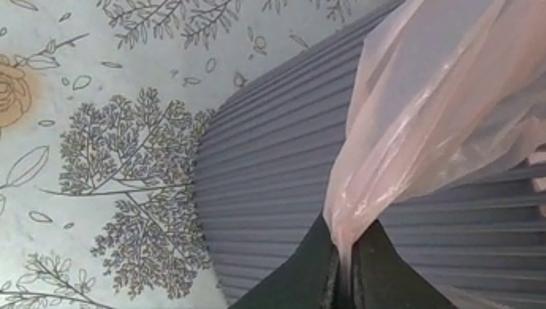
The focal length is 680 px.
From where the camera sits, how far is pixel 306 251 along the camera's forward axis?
0.113 m

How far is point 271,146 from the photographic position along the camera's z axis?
253mm

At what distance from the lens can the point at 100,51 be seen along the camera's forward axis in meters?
0.299

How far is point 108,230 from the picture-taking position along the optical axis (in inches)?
11.48

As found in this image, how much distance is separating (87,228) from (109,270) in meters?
0.019

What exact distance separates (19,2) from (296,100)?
0.408 ft

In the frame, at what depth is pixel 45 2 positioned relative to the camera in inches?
11.39

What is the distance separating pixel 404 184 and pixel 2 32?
20.7 cm

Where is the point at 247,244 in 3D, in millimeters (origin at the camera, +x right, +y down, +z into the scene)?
(-9, 36, 276)

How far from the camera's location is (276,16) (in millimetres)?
344

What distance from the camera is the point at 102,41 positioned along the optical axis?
29.9 cm

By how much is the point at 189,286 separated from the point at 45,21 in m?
0.126

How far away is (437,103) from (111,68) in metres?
0.199

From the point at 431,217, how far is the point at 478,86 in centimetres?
5.4

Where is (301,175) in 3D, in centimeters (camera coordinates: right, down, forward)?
(1.0, 0.7, 23.2)

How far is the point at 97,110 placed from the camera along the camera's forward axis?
29.5 cm

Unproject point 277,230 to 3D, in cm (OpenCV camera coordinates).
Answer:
(0.3, 2.7, 25.1)

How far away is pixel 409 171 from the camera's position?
12.9 centimetres
